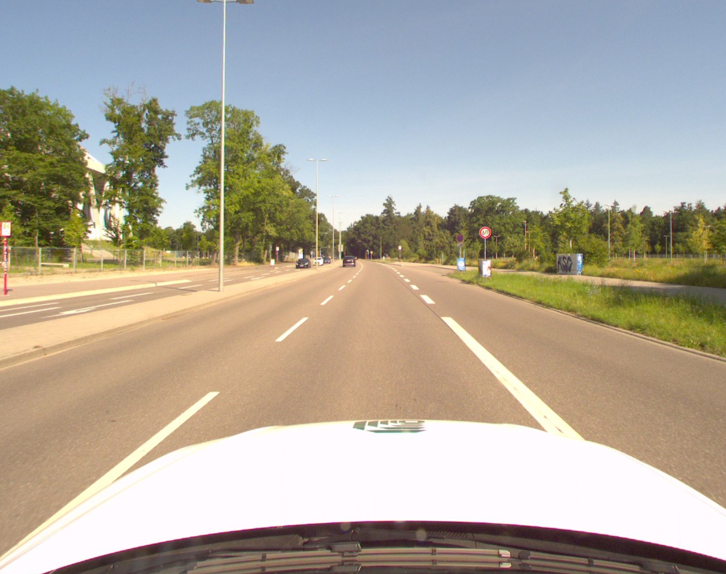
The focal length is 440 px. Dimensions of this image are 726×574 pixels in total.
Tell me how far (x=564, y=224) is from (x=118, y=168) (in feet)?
146

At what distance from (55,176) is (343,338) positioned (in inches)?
2113

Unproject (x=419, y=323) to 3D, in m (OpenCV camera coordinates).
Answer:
(1.31, 0.78, 9.97)

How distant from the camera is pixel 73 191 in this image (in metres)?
54.6

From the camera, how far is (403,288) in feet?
65.8

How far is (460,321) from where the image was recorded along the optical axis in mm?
10201

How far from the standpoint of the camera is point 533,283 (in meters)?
19.4

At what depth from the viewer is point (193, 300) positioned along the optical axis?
15094mm

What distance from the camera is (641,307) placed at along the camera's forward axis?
10.9 metres

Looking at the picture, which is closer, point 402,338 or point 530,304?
point 402,338

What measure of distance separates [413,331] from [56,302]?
16359 millimetres

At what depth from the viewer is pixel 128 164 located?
160 feet

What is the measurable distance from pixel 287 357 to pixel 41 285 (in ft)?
80.8

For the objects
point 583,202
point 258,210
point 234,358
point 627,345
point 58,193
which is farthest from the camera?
point 258,210

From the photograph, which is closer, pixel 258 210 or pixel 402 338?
pixel 402 338

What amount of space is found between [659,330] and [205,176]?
188ft

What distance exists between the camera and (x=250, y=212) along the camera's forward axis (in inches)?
2669

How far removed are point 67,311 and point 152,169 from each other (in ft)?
158

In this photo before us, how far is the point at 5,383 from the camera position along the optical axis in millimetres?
5864

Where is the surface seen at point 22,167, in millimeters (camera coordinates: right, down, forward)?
(-33575, -11727, 44433)

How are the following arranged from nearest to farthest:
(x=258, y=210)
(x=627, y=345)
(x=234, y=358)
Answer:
(x=234, y=358)
(x=627, y=345)
(x=258, y=210)

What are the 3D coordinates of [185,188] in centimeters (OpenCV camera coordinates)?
(-2227, -1240, 5591)

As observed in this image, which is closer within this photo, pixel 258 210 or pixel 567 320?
pixel 567 320
